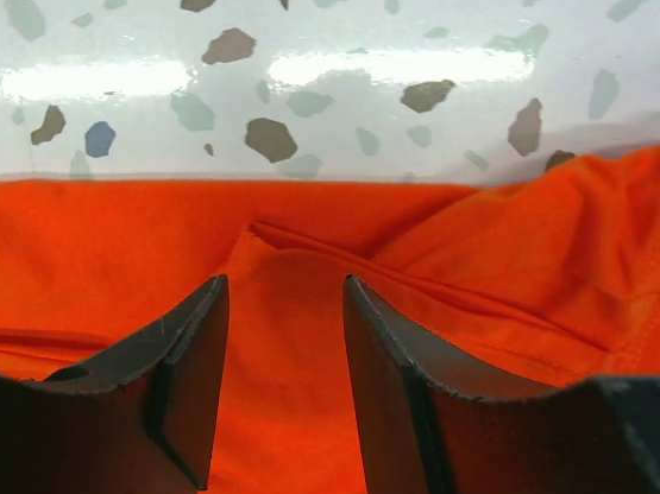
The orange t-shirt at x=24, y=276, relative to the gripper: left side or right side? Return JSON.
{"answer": "left"}

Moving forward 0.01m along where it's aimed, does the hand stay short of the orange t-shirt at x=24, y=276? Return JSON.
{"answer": true}

